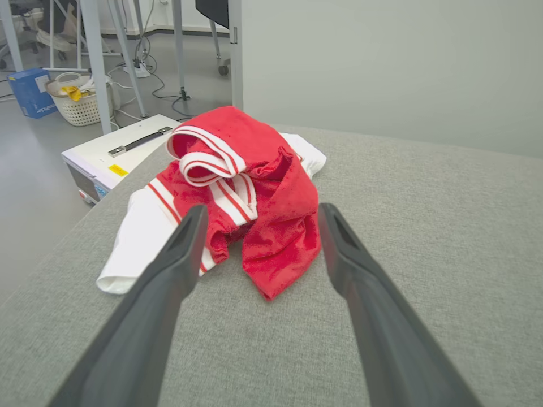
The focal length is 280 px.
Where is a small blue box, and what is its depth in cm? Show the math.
Location: (27, 81)
Edges: (26, 70), (39, 117)
Apparent size = sqrt((39 - 26)^2 + (117 - 70)^2) = 49 px
Physical size ≈ 18.8 cm
Distance = focal length * physical size / apparent size = 280 * 18.8 / 49 = 107.4 cm
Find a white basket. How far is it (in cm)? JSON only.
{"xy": [80, 111], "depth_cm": 103.6}
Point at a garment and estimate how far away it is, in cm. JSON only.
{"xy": [255, 174], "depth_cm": 21.7}
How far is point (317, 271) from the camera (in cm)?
21.5
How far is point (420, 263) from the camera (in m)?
0.218
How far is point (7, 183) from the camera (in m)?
0.848
